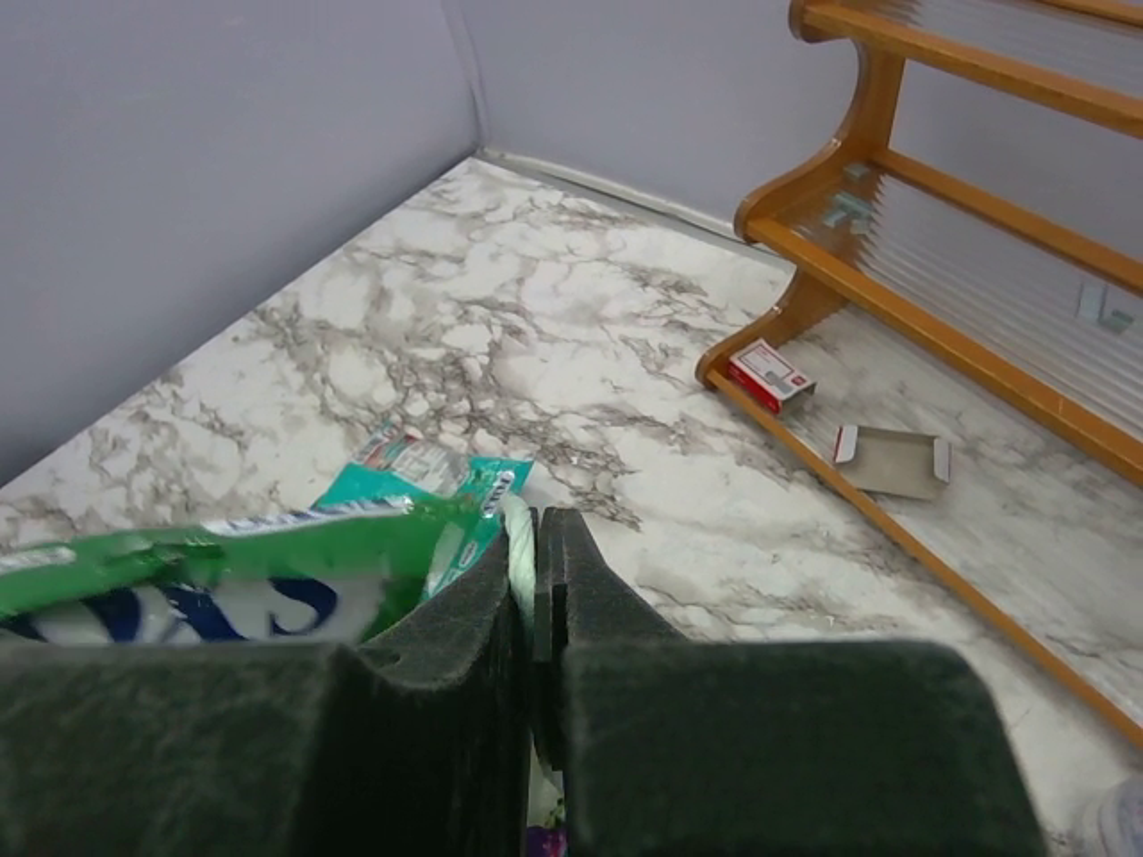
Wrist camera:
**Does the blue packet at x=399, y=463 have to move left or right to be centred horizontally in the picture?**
Right

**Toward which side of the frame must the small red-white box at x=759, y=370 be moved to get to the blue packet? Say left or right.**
Left

